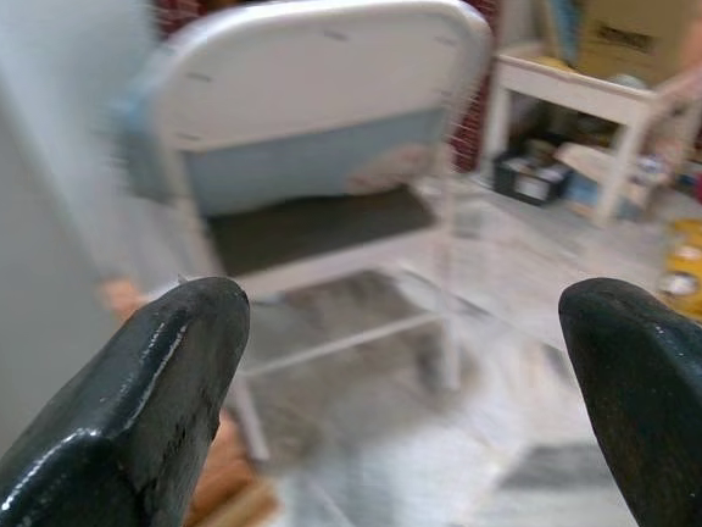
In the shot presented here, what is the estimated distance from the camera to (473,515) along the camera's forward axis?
31.55 inches

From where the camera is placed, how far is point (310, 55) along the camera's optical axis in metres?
0.532

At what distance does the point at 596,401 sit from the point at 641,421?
13mm

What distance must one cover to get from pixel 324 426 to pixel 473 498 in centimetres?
29.2

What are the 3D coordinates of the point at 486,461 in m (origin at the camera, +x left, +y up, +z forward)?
(-0.240, -0.350, 0.865)

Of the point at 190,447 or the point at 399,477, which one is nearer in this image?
the point at 190,447

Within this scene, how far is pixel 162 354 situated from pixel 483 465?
0.902m

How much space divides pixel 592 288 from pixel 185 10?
1.035 m

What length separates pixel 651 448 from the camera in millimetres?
70

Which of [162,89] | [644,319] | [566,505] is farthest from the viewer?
[566,505]

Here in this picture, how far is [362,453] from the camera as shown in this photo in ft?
2.920

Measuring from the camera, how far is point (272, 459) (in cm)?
89.8

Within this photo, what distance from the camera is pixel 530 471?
0.848 m

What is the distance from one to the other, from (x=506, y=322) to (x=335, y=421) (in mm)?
451

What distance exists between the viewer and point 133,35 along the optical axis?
91.9 cm

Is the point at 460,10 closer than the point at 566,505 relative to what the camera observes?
Yes

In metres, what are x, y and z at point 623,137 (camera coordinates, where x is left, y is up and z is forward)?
(-0.714, 0.330, 1.274)

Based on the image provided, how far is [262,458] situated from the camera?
89.3 cm

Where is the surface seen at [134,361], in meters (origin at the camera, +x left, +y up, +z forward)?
(0.028, -0.013, 0.064)

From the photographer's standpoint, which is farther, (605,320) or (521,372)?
(521,372)

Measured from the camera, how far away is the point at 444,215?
818mm

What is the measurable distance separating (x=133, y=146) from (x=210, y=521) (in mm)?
580

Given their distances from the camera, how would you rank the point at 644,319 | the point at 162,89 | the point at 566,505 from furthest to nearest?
the point at 566,505, the point at 162,89, the point at 644,319
